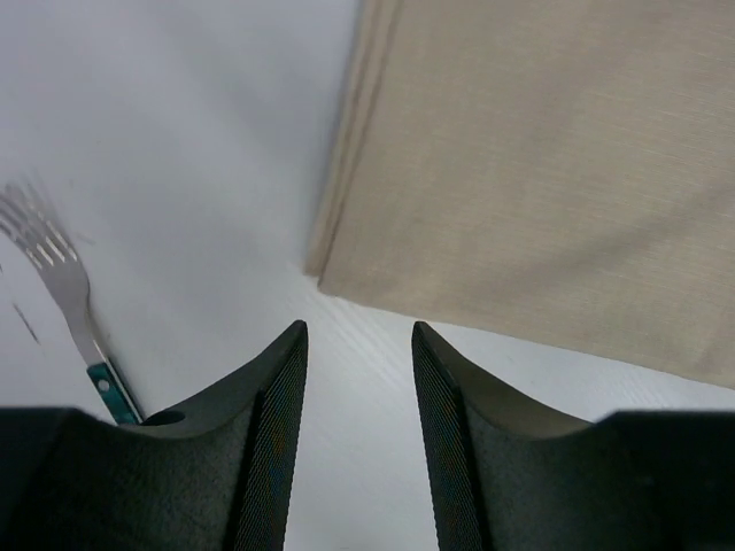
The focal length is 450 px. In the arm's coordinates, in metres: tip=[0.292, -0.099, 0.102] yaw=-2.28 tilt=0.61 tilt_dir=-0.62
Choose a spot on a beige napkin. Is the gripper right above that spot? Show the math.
Beige napkin: pixel (532, 186)
Where the gripper would land: (370, 268)
Gap right in the image ≈ 0.078 m
Gap up in the image ≈ 0.043 m
Image right, in the arm's axes = (cos(yaw), sin(yaw)) = (cos(-2.28), sin(-2.28)) = (-0.651, -0.759)
Image up, in the arm's axes = (-sin(yaw), cos(yaw)) = (0.759, -0.651)
Move = gap right * image right + gap up * image up = 0.078 * (-0.651, -0.759) + 0.043 * (0.759, -0.651) = (-0.018, -0.087) m
New position = tip + move = (0.292, -0.099) + (-0.018, -0.087) = (0.274, -0.186) m
Distance to move = sqrt((-0.018)^2 + (-0.087)^2) = 0.089 m
Lined up (within 0.02 m)? 0.089 >= 0.02, so no
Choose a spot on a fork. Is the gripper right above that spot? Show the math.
Fork: pixel (31, 226)
Where the gripper would land: (370, 268)
Gap right in the image ≈ -0.176 m
Gap up in the image ≈ 0.021 m
Image right, in the arm's axes = (cos(yaw), sin(yaw)) = (cos(-2.28), sin(-2.28)) = (-0.651, -0.759)
Image up, in the arm's axes = (-sin(yaw), cos(yaw)) = (0.759, -0.651)
Move = gap right * image right + gap up * image up = -0.176 * (-0.651, -0.759) + 0.021 * (0.759, -0.651) = (0.131, 0.120) m
New position = tip + move = (0.292, -0.099) + (0.131, 0.120) = (0.423, 0.021) m
Distance to move = sqrt(0.131^2 + 0.120^2) = 0.178 m
Lined up (within 0.02 m)? 0.178 >= 0.02, so no
